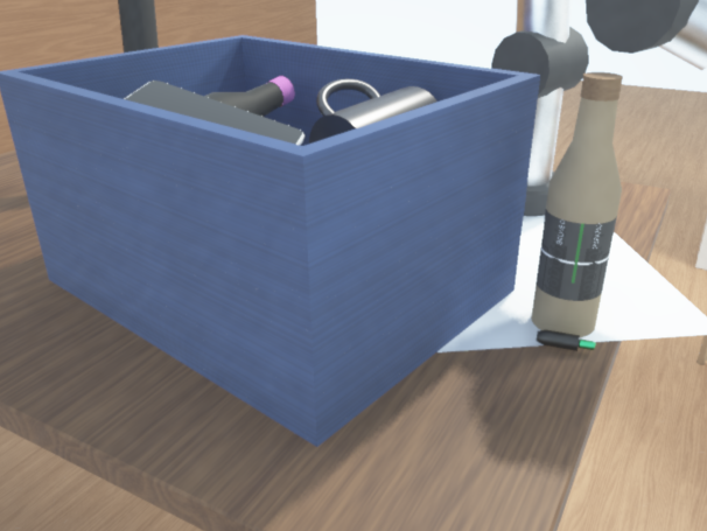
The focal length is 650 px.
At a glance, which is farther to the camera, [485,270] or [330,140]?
[485,270]

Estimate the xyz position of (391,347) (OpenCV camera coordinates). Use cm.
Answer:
(3.0, 6.5, 51.2)

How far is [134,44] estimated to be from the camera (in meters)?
0.851

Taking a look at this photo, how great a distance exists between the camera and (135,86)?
70.0 cm

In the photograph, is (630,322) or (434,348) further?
(630,322)

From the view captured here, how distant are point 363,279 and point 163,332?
213 millimetres

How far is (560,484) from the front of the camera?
0.437 metres

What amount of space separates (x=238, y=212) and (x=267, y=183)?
42 millimetres

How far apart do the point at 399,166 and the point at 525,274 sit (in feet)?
1.017

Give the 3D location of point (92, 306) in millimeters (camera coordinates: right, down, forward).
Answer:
(-262, 41, 651)

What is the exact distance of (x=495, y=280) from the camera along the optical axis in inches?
24.72

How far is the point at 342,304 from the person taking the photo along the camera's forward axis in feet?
1.454

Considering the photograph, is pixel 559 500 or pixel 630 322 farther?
pixel 630 322

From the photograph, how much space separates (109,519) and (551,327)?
1.022 metres

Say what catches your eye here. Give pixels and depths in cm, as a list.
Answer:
- bottle [580, 216]: 53.9 cm
- plug [564, 340]: 57.0 cm

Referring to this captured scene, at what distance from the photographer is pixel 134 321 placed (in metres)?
0.599

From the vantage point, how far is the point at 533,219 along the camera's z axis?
835 millimetres

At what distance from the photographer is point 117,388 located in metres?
0.537
